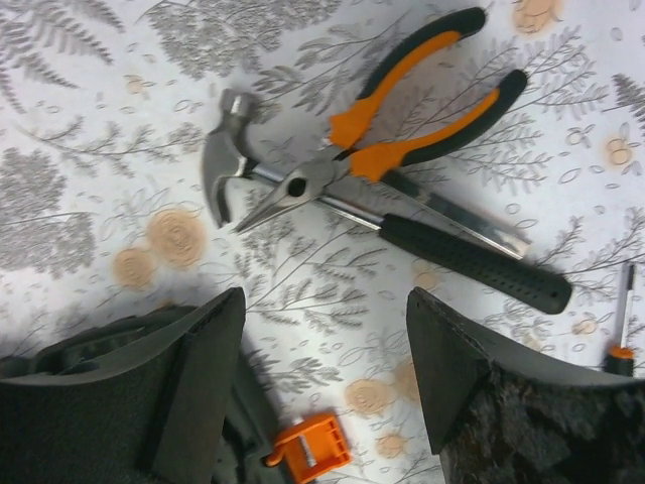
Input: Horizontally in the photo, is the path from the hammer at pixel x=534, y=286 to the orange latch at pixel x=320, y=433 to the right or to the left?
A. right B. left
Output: B
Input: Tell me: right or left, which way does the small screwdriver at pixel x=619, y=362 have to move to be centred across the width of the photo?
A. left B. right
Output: A
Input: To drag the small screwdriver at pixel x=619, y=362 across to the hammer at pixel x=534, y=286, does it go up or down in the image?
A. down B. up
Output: B
